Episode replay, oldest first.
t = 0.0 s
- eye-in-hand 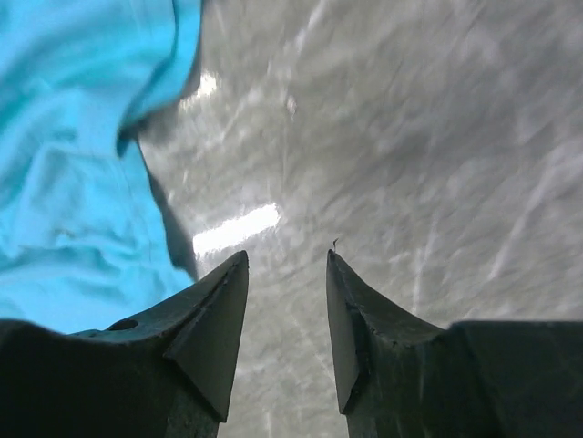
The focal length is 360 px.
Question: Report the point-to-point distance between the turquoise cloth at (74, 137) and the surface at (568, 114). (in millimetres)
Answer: 264 millimeters

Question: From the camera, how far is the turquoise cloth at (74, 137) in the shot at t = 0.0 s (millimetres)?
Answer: 197 millimeters

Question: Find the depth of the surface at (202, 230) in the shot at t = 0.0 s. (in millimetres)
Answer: 215 millimeters

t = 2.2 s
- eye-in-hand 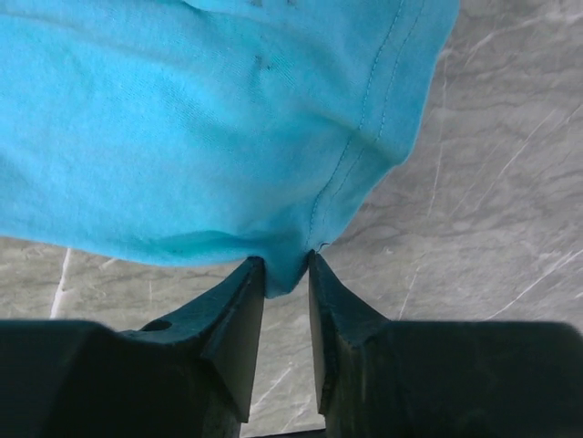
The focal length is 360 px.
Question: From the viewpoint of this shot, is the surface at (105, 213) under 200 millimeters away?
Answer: yep

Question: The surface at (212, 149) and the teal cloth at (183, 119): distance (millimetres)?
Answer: 13 millimeters

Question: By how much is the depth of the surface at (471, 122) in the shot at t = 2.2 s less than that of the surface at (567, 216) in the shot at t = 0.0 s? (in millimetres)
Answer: 65 millimeters

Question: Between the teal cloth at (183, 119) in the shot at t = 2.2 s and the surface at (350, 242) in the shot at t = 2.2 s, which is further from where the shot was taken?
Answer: the surface at (350, 242) in the shot at t = 2.2 s

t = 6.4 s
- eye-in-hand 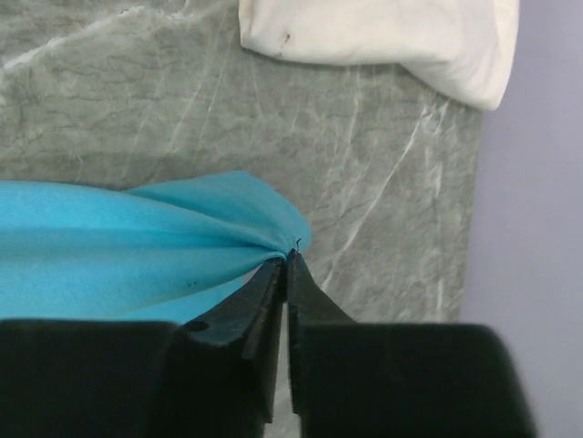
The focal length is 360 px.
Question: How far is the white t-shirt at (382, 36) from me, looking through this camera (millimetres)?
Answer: 224 millimeters

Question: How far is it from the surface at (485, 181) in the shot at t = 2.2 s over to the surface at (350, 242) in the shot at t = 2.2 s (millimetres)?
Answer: 64 millimeters

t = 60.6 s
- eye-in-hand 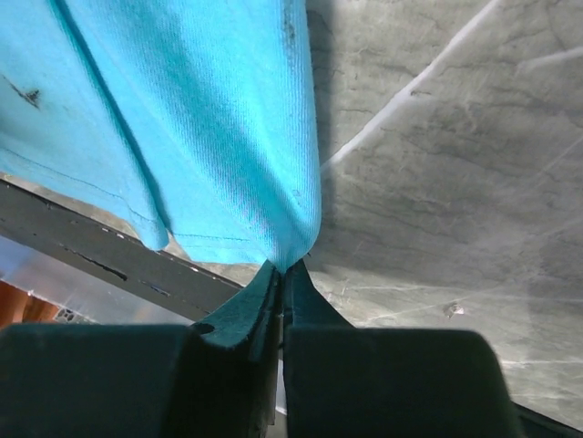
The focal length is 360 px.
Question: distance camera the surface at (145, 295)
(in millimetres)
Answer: 302 millimeters

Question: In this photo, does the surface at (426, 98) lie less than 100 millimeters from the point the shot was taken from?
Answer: yep

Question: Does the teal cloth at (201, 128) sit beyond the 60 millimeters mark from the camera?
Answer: yep

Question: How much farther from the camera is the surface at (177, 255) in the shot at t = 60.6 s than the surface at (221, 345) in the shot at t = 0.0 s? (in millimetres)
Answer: 108 millimeters

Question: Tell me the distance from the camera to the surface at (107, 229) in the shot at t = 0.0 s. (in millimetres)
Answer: 217 millimeters

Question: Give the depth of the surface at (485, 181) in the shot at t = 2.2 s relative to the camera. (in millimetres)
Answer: 154 millimeters

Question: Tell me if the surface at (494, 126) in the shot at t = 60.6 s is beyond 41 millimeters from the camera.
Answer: yep

